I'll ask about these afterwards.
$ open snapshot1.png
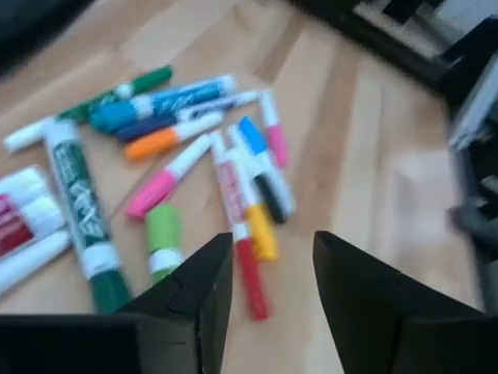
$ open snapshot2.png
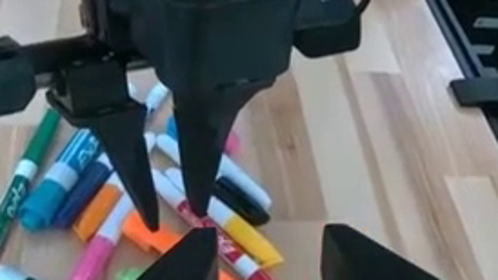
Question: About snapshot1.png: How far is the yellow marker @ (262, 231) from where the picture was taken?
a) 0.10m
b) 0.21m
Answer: b

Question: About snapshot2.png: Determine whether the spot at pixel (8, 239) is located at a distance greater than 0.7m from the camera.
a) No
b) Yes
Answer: a

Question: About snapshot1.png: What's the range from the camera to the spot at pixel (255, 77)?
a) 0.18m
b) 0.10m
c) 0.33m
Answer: c

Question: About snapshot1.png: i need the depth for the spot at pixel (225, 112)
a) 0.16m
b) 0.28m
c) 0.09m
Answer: b

